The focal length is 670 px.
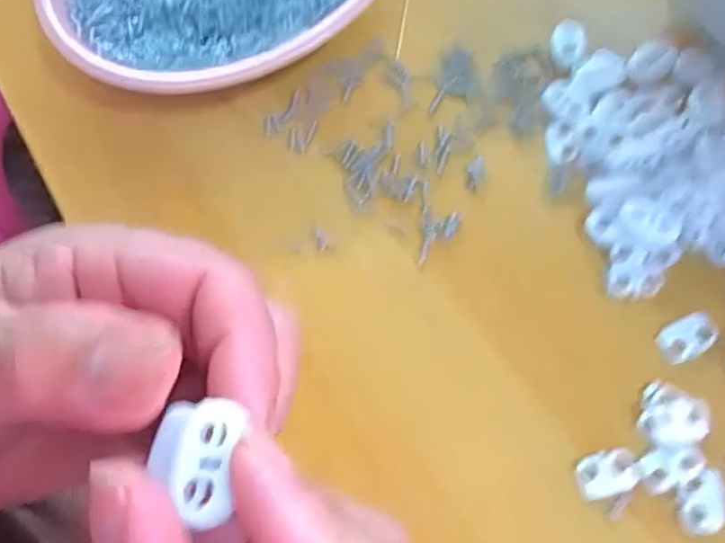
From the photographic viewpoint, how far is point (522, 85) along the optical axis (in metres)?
0.292

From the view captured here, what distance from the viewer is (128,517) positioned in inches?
4.36

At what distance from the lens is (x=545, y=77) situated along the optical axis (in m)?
0.289

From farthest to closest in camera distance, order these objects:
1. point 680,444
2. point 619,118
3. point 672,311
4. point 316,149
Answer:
point 316,149 → point 619,118 → point 672,311 → point 680,444

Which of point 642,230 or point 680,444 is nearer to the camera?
point 680,444

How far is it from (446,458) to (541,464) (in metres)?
0.032

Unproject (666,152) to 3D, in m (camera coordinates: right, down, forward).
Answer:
(0.119, -0.047, 0.259)

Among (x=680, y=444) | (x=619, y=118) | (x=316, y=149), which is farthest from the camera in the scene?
(x=316, y=149)

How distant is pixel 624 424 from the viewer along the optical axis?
227mm

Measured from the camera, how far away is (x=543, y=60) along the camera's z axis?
29.2 centimetres

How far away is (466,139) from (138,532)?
0.217m

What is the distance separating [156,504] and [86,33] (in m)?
0.272

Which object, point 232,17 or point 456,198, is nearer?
point 456,198

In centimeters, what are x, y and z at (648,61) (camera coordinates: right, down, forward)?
(12.0, -8.9, 27.9)

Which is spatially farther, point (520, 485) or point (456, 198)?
point (456, 198)

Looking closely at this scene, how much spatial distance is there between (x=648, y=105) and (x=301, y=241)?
0.500 feet

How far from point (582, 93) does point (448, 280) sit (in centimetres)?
9.8

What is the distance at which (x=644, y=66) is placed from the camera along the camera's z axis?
279mm

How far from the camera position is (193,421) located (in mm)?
125

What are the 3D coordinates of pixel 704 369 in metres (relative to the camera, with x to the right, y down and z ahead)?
(0.118, 0.034, 0.229)

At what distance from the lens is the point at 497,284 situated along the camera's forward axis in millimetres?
257

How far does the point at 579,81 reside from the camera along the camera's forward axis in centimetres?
28.0

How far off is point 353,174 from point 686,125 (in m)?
0.134
